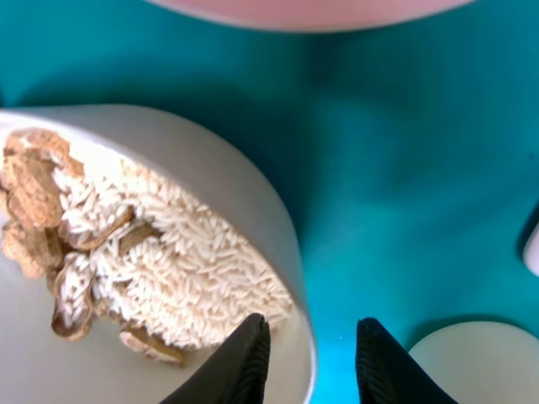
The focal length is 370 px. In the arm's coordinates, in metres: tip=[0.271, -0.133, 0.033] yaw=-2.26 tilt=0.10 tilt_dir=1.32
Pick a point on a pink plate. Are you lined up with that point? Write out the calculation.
Pink plate: at (313, 16)
Going straight down, the gripper lands at: (320, 250)
Offset right in the image: about -0.001 m
Offset up in the image: about 0.073 m
Image right, in the arm's axes = (cos(yaw), sin(yaw)) = (cos(-2.26), sin(-2.26)) = (-0.636, -0.772)
Image up, in the arm's axes = (-sin(yaw), cos(yaw)) = (0.772, -0.636)
Move = offset right * image right + offset up * image up = -0.001 * (-0.636, -0.772) + 0.073 * (0.772, -0.636) = (0.057, -0.046) m
New position = tip + move = (0.271, -0.133) + (0.057, -0.046) = (0.328, -0.179) m
Distance to move = sqrt(0.057^2 + (-0.046)^2) = 0.073 m
Lined up (within 0.02 m)? 0.073 >= 0.02, so no
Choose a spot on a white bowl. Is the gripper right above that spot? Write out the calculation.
White bowl: at (21, 366)
Going straight down, the gripper lands at: (320, 250)
Offset right in the image: about -0.093 m
Offset up in the image: about -0.027 m
Image right, in the arm's axes = (cos(yaw), sin(yaw)) = (cos(-2.26), sin(-2.26)) = (-0.636, -0.772)
Image up, in the arm's axes = (-sin(yaw), cos(yaw)) = (0.772, -0.636)
Move = offset right * image right + offset up * image up = -0.093 * (-0.636, -0.772) + (-0.027) * (0.772, -0.636) = (0.038, 0.089) m
New position = tip + move = (0.271, -0.133) + (0.038, 0.089) = (0.309, -0.044) m
Distance to move = sqrt(0.038^2 + 0.089^2) = 0.097 m
Lined up (within 0.02 m)? 0.097 >= 0.02, so no
